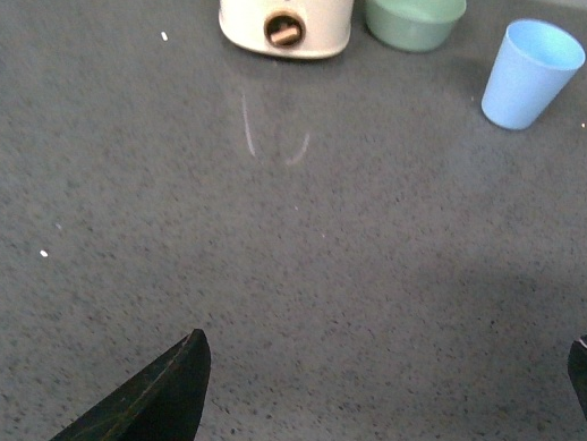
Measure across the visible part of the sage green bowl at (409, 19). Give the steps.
Real span ≈ 11.0 cm
Edges: (366, 13), (462, 13)
Apparent span = 462 - 366 = 96 px
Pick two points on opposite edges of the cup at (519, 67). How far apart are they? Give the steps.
Real span ≈ 6.8 cm
Edges: (499, 51), (554, 97)
Apparent span = √((554 - 499)² + (97 - 51)²) = 72 px
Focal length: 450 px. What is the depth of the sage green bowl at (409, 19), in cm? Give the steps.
Depth = focal length · real span / apparent span = 450 · 11.0 / 96 = 51.6 cm
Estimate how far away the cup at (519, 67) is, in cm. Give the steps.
Depth = focal length · real span / apparent span = 450 · 6.8 / 72 = 42.5 cm
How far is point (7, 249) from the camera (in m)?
0.302
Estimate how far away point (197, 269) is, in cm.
31.6
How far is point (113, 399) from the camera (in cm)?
7.6
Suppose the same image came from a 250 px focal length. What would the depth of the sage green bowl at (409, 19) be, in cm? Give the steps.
Depth = focal length · real span / apparent span = 250 · 11.0 / 96 = 28.6 cm
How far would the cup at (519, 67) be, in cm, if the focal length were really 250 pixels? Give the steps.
Depth = focal length · real span / apparent span = 250 · 6.8 / 72 = 23.6 cm
